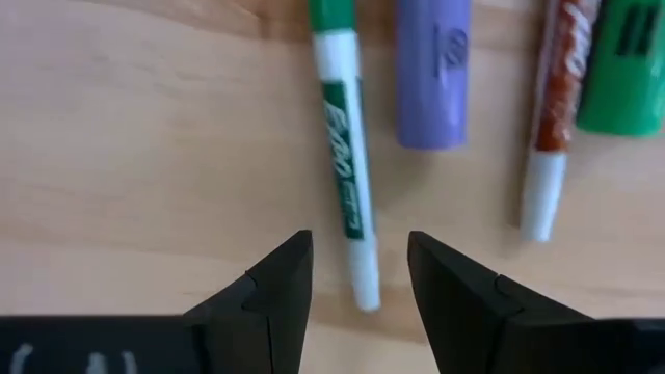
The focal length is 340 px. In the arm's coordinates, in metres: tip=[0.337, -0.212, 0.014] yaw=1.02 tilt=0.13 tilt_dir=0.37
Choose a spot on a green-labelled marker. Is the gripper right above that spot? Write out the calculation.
Green-labelled marker: pixel (346, 165)
Where the gripper would land: (364, 245)
Error right in the image: about -0.006 m
Error up in the image: about 0.028 m
Image right, in the arm's axes = (cos(yaw), sin(yaw)) = (cos(1.02), sin(1.02)) = (0.523, 0.852)
Image up, in the arm's axes = (-sin(yaw), cos(yaw)) = (-0.852, 0.523)
Move = error right * image right + error up * image up = -0.006 * (0.523, 0.852) + 0.028 * (-0.852, 0.523) = (-0.027, 0.010) m
Target = tip + move = (0.337, -0.212) + (-0.027, 0.010) = (0.310, -0.202) m
Length of the move = sqrt((-0.027)^2 + 0.010^2) = 0.029 m
Lined up (within 0.02 m)? 0.029 >= 0.02, so no
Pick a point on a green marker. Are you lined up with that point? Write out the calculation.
Green marker: pixel (623, 68)
Where the gripper would land: (364, 245)
Error right in the image: about 0.065 m
Error up in the image: about 0.055 m
Image right, in the arm's axes = (cos(yaw), sin(yaw)) = (cos(1.02), sin(1.02)) = (0.523, 0.852)
Image up, in the arm's axes = (-sin(yaw), cos(yaw)) = (-0.852, 0.523)
Move = error right * image right + error up * image up = 0.065 * (0.523, 0.852) + 0.055 * (-0.852, 0.523) = (-0.013, 0.084) m
Target = tip + move = (0.337, -0.212) + (-0.013, 0.084) = (0.324, -0.128) m
Length of the move = sqrt((-0.013)^2 + 0.084^2) = 0.085 m
Lined up (within 0.02 m)? 0.085 >= 0.02, so no
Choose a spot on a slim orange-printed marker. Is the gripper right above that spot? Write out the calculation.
Slim orange-printed marker: pixel (549, 114)
Where the gripper would land: (364, 245)
Error right in the image: about 0.053 m
Error up in the image: about 0.042 m
Image right, in the arm's axes = (cos(yaw), sin(yaw)) = (cos(1.02), sin(1.02)) = (0.523, 0.852)
Image up, in the arm's axes = (-sin(yaw), cos(yaw)) = (-0.852, 0.523)
Move = error right * image right + error up * image up = 0.053 * (0.523, 0.852) + 0.042 * (-0.852, 0.523) = (-0.008, 0.067) m
Target = tip + move = (0.337, -0.212) + (-0.008, 0.067) = (0.329, -0.145) m
Length of the move = sqrt((-0.008)^2 + 0.067^2) = 0.067 m
Lined up (within 0.02 m)? 0.067 >= 0.02, so no
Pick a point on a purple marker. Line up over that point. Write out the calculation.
Purple marker: pixel (431, 72)
Where the gripper would land: (364, 245)
Error right in the image: about 0.015 m
Error up in the image: about 0.054 m
Image right, in the arm's axes = (cos(yaw), sin(yaw)) = (cos(1.02), sin(1.02)) = (0.523, 0.852)
Image up, in the arm's axes = (-sin(yaw), cos(yaw)) = (-0.852, 0.523)
Move = error right * image right + error up * image up = 0.015 * (0.523, 0.852) + 0.054 * (-0.852, 0.523) = (-0.038, 0.041) m
Target = tip + move = (0.337, -0.212) + (-0.038, 0.041) = (0.299, -0.171) m
Length of the move = sqrt((-0.038)^2 + 0.041^2) = 0.056 m
Lined up already (within 0.02 m)? 0.056 >= 0.02, so no
